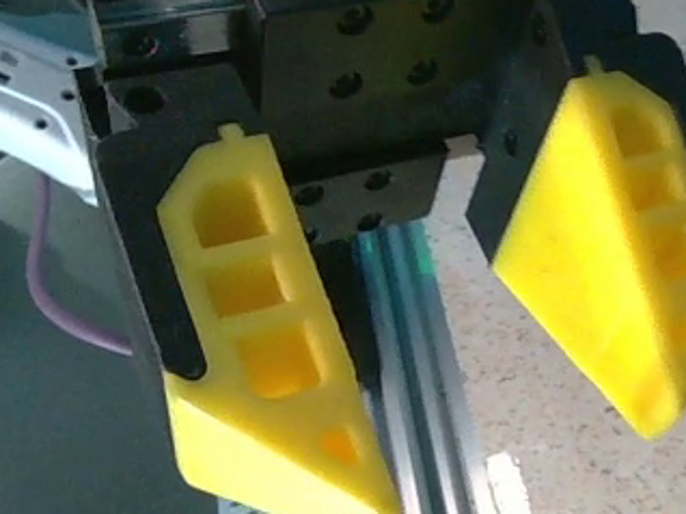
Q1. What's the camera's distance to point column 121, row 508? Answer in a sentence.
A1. The distance between the lens and point column 121, row 508 is 0.544 meters.

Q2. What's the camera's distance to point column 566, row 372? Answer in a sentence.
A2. The distance between the lens and point column 566, row 372 is 0.408 meters.

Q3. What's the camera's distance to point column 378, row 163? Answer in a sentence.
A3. The distance between the lens and point column 378, row 163 is 0.179 meters.

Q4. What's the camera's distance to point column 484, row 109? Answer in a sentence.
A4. The distance between the lens and point column 484, row 109 is 0.179 meters.

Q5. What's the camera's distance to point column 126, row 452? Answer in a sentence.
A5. The distance between the lens and point column 126, row 452 is 0.566 meters.

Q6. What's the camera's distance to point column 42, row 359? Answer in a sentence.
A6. The distance between the lens and point column 42, row 359 is 0.664 meters.

